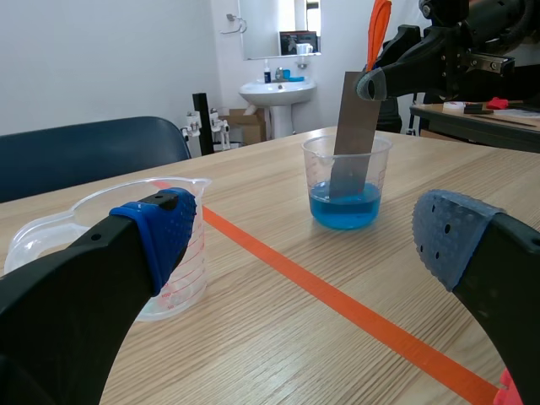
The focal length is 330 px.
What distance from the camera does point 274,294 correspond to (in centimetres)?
26.7

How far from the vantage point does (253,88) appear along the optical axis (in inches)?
99.88

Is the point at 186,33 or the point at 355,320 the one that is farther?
the point at 186,33

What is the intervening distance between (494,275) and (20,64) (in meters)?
2.473

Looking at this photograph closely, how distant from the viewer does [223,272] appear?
299 millimetres

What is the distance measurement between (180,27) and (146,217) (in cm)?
261.8

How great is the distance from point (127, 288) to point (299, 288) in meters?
0.199

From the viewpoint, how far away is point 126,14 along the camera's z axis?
6.855 feet

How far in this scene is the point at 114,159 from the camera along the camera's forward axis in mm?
692

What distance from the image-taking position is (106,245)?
0.079 meters

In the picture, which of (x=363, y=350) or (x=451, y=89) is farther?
(x=451, y=89)

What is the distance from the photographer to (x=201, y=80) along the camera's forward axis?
2.500 meters

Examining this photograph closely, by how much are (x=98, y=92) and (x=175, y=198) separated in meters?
2.420

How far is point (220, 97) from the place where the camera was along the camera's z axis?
2.630 meters

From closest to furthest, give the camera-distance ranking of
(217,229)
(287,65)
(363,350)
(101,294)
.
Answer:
(101,294) < (363,350) < (217,229) < (287,65)

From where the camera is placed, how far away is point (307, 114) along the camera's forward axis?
9.041 feet

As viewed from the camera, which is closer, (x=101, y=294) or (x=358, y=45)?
(x=101, y=294)

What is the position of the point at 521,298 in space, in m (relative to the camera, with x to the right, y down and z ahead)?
(0.057, 0.021, 0.076)

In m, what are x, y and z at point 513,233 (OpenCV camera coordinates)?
(0.056, 0.006, 0.076)

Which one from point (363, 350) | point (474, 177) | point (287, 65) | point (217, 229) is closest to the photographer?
point (363, 350)

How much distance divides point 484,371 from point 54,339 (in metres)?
0.221

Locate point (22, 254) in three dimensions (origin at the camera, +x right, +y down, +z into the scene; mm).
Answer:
(-159, 29, 208)

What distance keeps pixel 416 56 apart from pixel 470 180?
265mm
